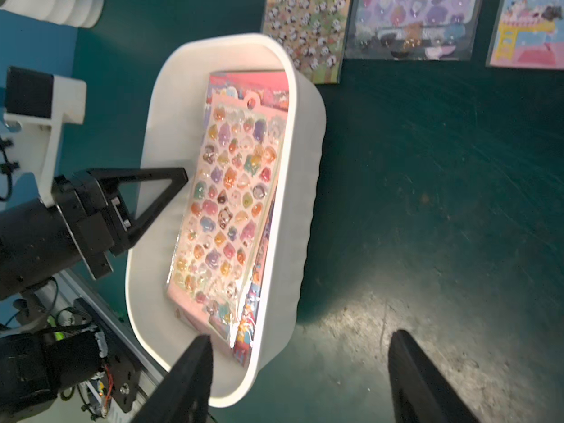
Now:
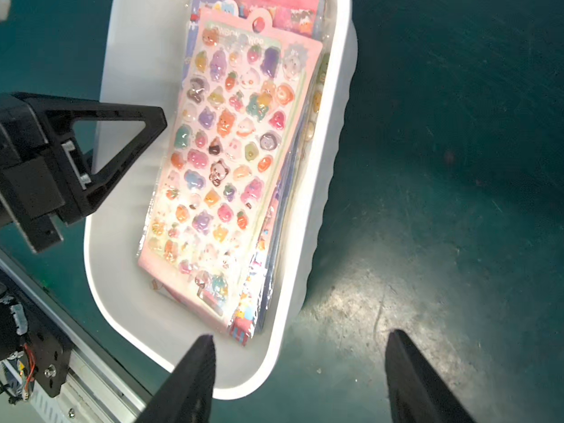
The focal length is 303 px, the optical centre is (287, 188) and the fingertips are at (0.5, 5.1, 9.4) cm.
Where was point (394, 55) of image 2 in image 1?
[378, 122]
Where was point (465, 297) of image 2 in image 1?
[449, 313]
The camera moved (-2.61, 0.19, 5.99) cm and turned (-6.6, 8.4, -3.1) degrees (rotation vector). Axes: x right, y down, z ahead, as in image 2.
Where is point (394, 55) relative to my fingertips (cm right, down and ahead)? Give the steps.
In image 1: (378, 122)
Lens distortion: small
Without the rotation = (378, 122) rotated by (6.6, -8.4, 3.1) degrees = (338, 91)
Shift in x = 338 - 394 = -56 px
Pixels from centre = 338 - 287 = 51 px
Depth = (focal length * move right - pixels from centre * move ahead) / shift = (303 * (-2.61) - 51 * 5.99) / (-56) = (-790.83 - 305.49) / (-56) = -1096.32 / (-56) = 19.6 cm
Right of the camera ≈ 6.9 cm
Down from the camera ≈ -8.0 cm
From the fingertips = (right, down, depth) - fingertips = (6.9, -8.0, 19.6) - (0.5, 5.1, 9.4) = (6.4, -13.1, 10.2) cm
Between the fingers? no
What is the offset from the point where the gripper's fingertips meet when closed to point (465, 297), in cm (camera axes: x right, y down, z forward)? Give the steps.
In image 1: (449, 313)
Lens distortion: small
Without the rotation = (449, 313) rotated by (6.6, -8.4, 3.1) degrees = (385, 274)
Shift in x = 385 - 465 = -80 px
Pixels from centre = 385 - 287 = 98 px
Depth = (focal length * move right - pixels from centre * move ahead) / shift = (303 * (-2.61) - 98 * 5.99) / (-80) = (-790.83 - 587.02) / (-80) = -1377.85 / (-80) = 17.2 cm
Right of the camera ≈ 10.1 cm
Down from the camera ≈ 5.8 cm
From the fingertips = (right, down, depth) - fingertips = (10.1, 5.8, 17.2) - (0.5, 5.1, 9.4) = (9.6, 0.7, 7.8) cm
Between the fingers? no
